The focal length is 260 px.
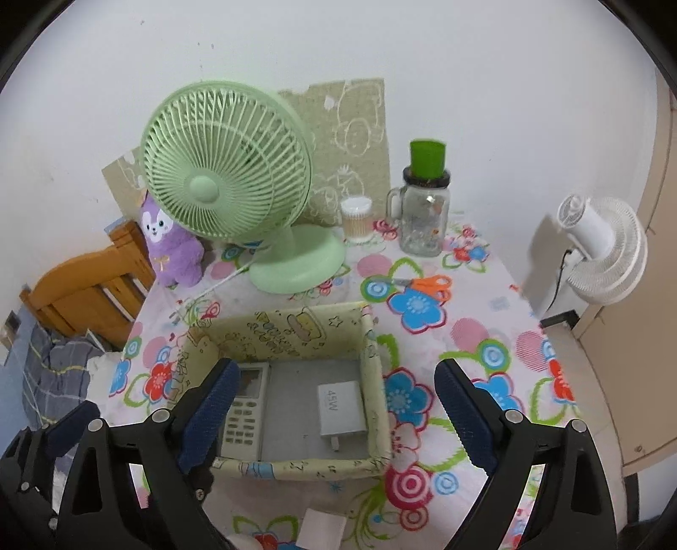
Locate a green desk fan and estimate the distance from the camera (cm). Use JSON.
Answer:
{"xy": [228, 169], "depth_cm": 21.5}

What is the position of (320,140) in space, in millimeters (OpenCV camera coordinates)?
(-29, -262, 405)

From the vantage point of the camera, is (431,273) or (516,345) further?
(431,273)

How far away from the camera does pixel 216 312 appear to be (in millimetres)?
405

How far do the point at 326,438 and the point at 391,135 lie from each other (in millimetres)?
477

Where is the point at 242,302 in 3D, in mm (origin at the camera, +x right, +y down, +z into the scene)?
(-155, 21, 410)

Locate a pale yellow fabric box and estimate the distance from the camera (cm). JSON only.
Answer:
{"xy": [372, 372], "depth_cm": 19.9}

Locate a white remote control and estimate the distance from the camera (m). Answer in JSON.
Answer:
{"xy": [245, 413], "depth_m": 0.252}

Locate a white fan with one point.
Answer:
[600, 250]

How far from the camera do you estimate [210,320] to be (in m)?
0.26

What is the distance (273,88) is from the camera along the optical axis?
32.6 cm

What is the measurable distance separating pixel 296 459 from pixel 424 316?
9.56 inches

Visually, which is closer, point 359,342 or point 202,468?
point 202,468

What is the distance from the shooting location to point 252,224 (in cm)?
28.0

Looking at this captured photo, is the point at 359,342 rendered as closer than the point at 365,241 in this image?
Yes

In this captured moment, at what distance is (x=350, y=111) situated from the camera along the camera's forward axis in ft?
1.22

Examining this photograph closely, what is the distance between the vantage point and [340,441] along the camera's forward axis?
0.24m

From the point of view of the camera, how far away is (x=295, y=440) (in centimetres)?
24.5

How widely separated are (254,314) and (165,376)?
0.738ft

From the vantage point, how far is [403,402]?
0.27 meters

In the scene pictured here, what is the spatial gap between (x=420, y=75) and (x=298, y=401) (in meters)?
0.53
